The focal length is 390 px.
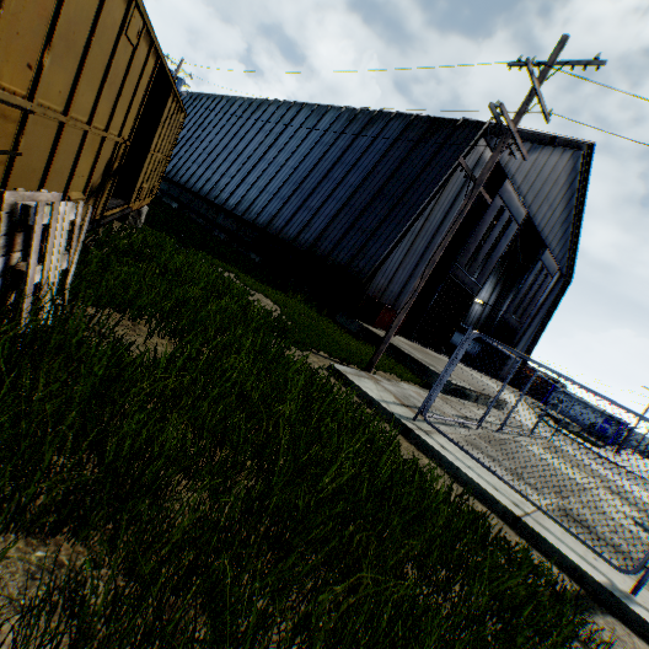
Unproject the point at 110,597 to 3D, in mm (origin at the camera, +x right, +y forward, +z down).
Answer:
(-1027, 1885, 1302)

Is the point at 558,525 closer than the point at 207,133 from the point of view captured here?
Yes

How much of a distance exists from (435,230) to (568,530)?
16184mm

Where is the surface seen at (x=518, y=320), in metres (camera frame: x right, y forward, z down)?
(15.48, 32.69, -0.43)

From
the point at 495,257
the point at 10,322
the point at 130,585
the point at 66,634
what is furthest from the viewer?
the point at 495,257

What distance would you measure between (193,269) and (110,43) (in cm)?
546

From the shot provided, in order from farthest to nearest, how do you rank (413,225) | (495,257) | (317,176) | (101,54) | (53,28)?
(495,257)
(317,176)
(413,225)
(101,54)
(53,28)

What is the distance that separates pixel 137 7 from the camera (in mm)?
4583

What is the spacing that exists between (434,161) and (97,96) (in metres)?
17.3

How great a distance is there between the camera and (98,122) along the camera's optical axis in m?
5.02

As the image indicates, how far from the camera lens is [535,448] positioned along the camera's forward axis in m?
13.7

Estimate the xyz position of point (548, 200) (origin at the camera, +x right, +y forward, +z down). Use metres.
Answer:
(14.93, 26.90, -8.32)

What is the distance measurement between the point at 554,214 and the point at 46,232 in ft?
105

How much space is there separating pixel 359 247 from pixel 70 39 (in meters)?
16.0

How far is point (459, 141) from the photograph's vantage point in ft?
61.7

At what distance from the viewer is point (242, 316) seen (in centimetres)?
836

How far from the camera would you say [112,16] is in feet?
13.3

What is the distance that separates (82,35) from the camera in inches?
140

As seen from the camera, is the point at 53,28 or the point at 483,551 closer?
the point at 53,28

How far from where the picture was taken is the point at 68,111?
12.6 ft

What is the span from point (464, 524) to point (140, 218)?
12702 mm

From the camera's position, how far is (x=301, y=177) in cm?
2391

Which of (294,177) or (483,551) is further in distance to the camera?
(294,177)
